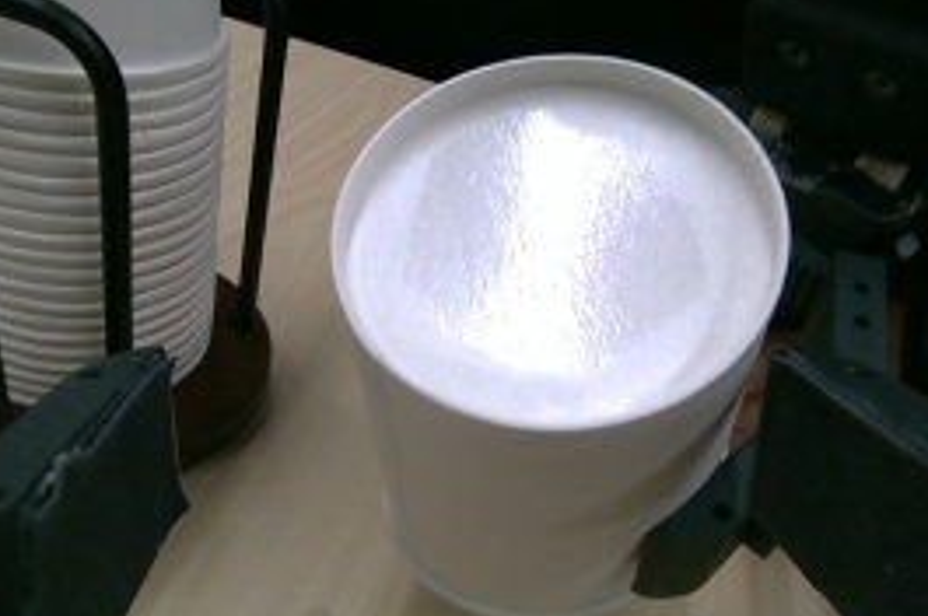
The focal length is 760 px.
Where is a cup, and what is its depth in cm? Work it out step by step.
Position in the image: (558, 239)
Endpoints: (355, 339), (758, 339)
Span in pixels = 758 - 355 = 403 px
True span ≈ 4.5 cm
Distance = focal length * true span / span in pixels = 760 * 4.5 / 403 = 8.5 cm
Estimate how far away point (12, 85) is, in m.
0.155
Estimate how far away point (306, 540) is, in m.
0.211
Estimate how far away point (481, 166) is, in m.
0.100
